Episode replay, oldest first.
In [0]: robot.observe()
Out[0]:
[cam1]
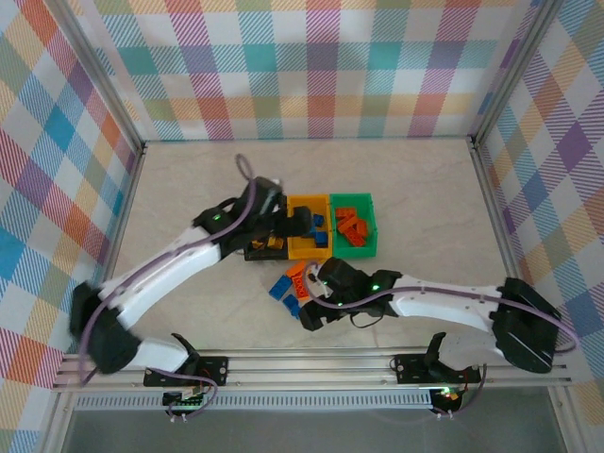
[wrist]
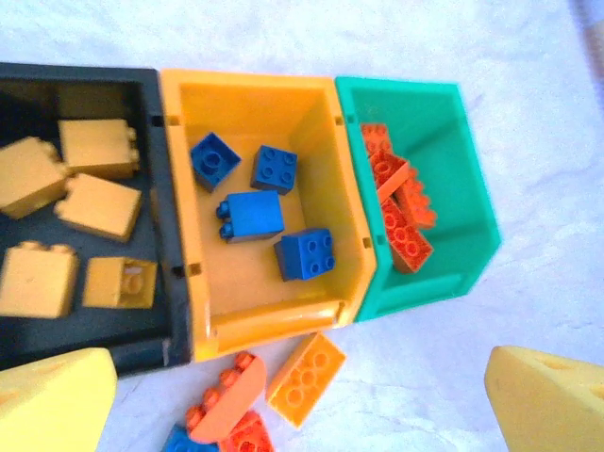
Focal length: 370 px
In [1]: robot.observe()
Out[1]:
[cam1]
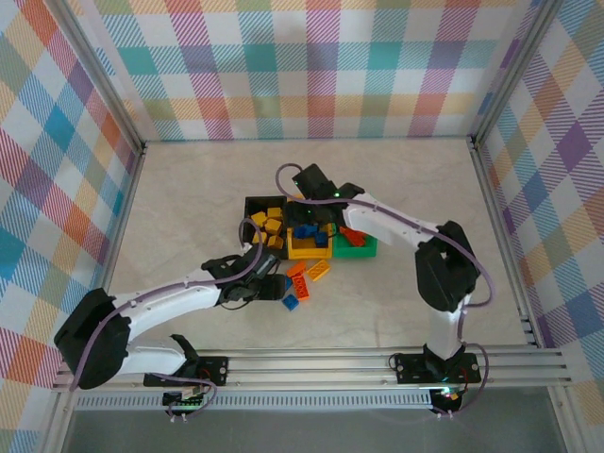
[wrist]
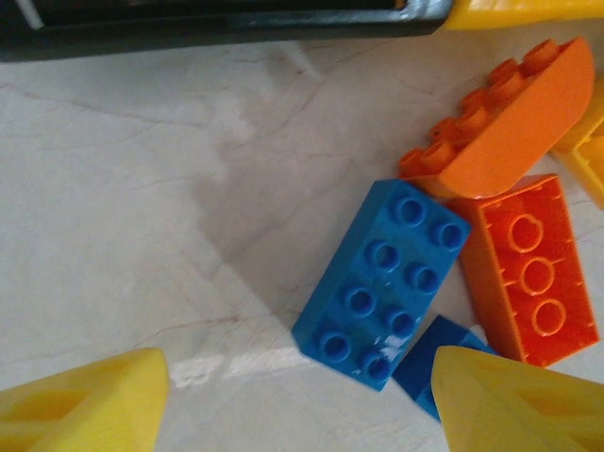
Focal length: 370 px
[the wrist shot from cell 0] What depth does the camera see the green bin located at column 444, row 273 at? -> 33.7 centimeters.
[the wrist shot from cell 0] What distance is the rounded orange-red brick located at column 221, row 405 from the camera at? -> 23.9 centimeters.
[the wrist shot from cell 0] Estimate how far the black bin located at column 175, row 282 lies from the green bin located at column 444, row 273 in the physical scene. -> 24.4 centimeters.
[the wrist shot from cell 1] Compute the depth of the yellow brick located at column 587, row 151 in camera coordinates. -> 12.6 centimeters.
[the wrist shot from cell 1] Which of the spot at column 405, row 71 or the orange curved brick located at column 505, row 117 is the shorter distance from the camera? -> The orange curved brick located at column 505, row 117.
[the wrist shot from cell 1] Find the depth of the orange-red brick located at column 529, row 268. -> 12.9 centimeters.
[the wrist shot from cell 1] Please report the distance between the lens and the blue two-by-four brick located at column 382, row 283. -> 11.8 centimeters.
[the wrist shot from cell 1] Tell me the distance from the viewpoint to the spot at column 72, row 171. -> 11.8 centimeters.
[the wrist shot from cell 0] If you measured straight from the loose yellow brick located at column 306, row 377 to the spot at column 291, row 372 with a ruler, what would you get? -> 1.6 centimeters.
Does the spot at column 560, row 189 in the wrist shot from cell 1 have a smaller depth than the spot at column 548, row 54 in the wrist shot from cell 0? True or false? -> True.
